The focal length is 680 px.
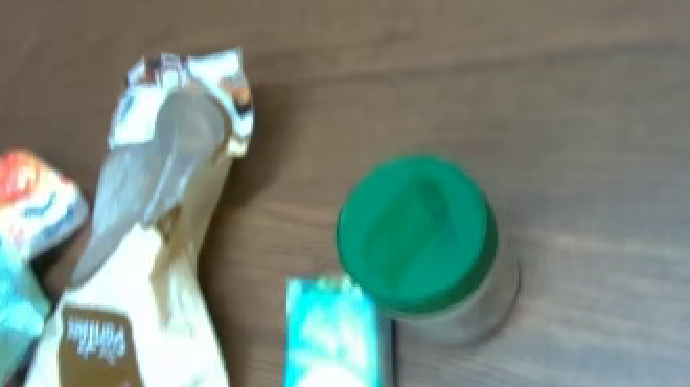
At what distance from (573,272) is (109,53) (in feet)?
1.229

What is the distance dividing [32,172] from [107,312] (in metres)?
0.144

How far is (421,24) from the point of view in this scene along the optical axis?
16.54 inches

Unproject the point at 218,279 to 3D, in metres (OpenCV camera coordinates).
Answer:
(-0.073, 0.050, 0.405)

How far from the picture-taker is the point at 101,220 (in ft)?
1.366

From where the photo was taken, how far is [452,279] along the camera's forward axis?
26.1 centimetres

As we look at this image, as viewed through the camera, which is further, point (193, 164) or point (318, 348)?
point (193, 164)

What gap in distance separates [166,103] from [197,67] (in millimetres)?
30

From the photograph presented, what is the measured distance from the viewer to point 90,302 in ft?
1.253

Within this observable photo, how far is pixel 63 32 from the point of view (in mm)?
550

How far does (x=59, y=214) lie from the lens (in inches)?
17.40

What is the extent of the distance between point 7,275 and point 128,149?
0.105 metres

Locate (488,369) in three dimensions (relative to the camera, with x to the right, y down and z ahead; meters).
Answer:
(0.070, 0.085, 0.325)

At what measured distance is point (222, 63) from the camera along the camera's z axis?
415mm

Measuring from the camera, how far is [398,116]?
40.1 cm

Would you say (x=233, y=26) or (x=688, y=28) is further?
(x=233, y=26)

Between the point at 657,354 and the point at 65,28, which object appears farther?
the point at 65,28

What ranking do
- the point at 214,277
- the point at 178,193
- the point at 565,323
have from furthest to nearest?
the point at 214,277 > the point at 178,193 > the point at 565,323

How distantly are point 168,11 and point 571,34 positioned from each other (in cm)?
29.6

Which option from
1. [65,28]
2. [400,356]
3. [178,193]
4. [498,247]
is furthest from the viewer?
[65,28]

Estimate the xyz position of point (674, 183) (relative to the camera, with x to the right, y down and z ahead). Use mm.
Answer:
(164, -5, 323)

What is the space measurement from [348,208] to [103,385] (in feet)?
0.601

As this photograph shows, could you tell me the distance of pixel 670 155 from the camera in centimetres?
32.8
